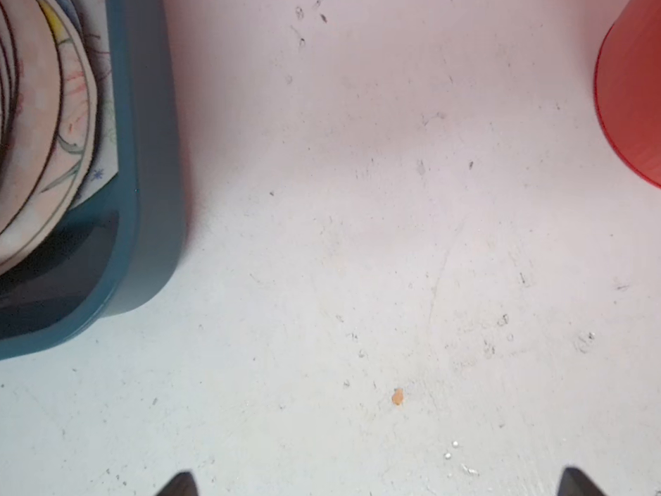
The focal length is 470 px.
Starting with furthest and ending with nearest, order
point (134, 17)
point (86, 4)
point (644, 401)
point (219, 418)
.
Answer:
point (86, 4), point (219, 418), point (134, 17), point (644, 401)

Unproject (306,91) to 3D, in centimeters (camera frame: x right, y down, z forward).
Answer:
(-1.2, -8.2, 26.5)

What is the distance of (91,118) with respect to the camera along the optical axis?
0.28 meters

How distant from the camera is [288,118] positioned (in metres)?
0.27

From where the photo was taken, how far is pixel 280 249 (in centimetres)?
26.1

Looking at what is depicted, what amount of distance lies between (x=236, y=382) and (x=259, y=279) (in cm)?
5.2

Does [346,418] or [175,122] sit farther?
[175,122]

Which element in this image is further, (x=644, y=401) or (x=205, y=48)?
(x=205, y=48)

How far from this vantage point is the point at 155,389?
10.68 inches

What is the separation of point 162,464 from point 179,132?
16.9cm

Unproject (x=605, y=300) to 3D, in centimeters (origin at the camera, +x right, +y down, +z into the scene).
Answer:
(13.5, 2.4, 21.9)

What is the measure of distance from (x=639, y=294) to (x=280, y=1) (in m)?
0.24

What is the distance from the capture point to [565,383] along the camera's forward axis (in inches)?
8.69

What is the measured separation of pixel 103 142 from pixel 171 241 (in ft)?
0.26

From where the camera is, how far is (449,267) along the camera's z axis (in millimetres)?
239

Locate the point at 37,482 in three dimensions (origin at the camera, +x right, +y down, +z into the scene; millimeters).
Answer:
(-157, 118, 283)

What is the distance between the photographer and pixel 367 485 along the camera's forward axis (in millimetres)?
240

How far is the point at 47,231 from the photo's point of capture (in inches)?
10.84

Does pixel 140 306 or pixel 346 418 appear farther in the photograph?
pixel 140 306

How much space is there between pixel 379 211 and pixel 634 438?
0.524 ft

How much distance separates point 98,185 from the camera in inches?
11.17

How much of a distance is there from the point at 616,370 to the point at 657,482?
0.163ft

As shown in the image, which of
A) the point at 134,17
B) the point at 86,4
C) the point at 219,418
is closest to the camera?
the point at 134,17
